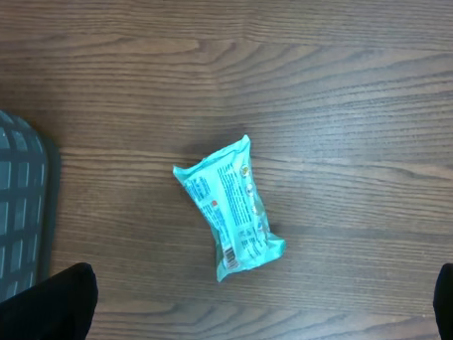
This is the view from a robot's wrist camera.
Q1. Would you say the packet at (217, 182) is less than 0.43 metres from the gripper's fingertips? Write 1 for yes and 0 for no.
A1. 1

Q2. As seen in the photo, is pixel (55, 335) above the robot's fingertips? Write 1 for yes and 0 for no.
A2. 0

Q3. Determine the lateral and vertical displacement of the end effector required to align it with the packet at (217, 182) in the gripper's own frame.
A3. left: 0.042 metres, then down: 0.080 metres

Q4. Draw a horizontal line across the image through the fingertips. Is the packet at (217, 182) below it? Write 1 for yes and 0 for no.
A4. 0

